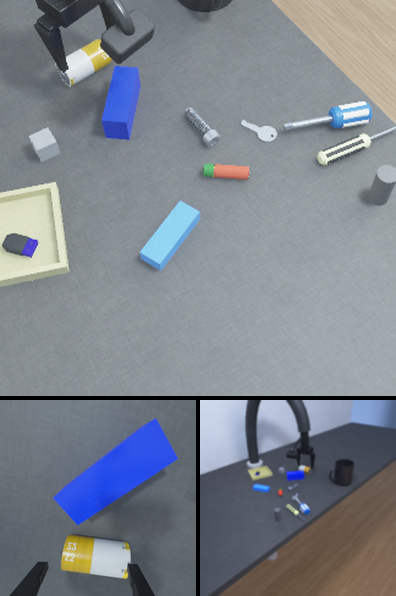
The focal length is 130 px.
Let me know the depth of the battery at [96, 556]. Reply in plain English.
Looks like 11.8cm.
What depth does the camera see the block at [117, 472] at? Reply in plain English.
The camera is 8.8cm from the block at [117, 472].
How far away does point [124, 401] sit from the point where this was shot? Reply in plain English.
Around 10.1cm.
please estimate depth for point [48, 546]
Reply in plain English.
The camera is 15.3cm from point [48, 546].
